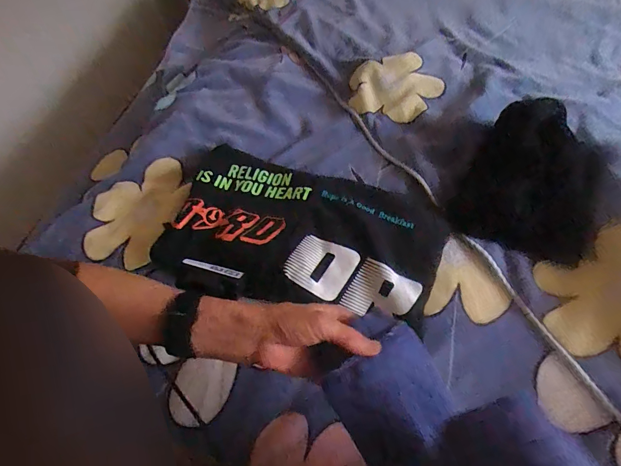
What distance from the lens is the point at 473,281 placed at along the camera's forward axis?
20.73 inches

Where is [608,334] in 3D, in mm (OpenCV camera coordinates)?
(366, 125, 450)

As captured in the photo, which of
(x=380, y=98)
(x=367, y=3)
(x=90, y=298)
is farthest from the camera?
(x=367, y=3)

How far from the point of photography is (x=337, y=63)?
846mm

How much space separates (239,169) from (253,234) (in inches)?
5.75

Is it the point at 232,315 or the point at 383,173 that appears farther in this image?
the point at 383,173

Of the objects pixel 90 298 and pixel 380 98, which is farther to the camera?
pixel 380 98

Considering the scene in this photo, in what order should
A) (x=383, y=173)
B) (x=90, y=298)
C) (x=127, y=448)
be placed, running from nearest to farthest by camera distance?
(x=90, y=298), (x=127, y=448), (x=383, y=173)

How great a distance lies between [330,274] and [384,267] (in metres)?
0.072

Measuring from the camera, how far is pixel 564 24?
841 millimetres

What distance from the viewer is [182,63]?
3.329 ft

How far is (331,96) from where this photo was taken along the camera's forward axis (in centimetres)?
84.6

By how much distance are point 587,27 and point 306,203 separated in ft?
2.585

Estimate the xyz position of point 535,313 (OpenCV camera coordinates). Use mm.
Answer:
(299, 107, 487)

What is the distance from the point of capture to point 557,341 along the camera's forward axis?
1.529 feet

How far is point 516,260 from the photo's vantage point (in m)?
0.534

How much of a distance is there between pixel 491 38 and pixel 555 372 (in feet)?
2.395

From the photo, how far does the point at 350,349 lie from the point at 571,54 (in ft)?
2.714

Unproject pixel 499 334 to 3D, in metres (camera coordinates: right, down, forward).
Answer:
(0.250, 0.134, 0.486)

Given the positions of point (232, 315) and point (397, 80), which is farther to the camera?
point (397, 80)

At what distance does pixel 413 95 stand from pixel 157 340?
25.13 inches

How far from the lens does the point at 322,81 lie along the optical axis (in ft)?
2.766

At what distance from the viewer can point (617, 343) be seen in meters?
0.445
